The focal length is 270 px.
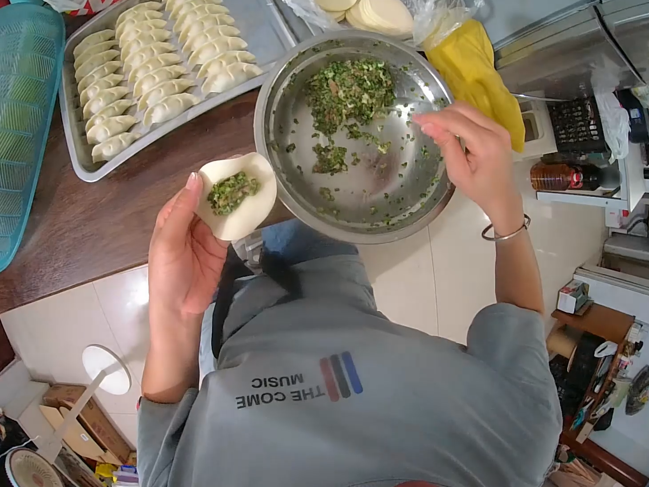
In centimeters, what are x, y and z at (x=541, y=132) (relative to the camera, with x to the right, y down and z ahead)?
(93.8, -45.4, 82.3)

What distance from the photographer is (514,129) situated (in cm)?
32.6

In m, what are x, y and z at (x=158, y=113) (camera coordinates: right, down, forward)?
(-0.193, -0.147, 0.248)

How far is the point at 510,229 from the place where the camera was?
0.241 m

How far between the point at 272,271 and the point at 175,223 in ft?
1.015

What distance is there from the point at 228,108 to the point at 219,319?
1.084 ft

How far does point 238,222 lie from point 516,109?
1.422 ft

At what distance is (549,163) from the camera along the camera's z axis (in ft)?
3.783

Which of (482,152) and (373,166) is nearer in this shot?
(482,152)

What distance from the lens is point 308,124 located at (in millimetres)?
308

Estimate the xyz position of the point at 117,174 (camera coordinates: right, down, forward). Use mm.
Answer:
(-266, -83, 269)

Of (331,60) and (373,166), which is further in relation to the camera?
(373,166)

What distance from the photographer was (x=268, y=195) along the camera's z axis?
0.215 meters

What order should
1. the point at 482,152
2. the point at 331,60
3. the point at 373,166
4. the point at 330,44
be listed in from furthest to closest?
the point at 373,166, the point at 331,60, the point at 330,44, the point at 482,152

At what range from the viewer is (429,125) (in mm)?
216

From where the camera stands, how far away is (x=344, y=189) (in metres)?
0.330

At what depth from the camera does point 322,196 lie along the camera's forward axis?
0.318 m

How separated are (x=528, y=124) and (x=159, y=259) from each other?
1.755m

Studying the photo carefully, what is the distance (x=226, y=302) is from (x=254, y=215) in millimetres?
294

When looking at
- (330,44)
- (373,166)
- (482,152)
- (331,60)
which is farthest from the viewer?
(373,166)

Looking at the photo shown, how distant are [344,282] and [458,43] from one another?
1.512 ft

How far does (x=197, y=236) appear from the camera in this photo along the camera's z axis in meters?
0.225
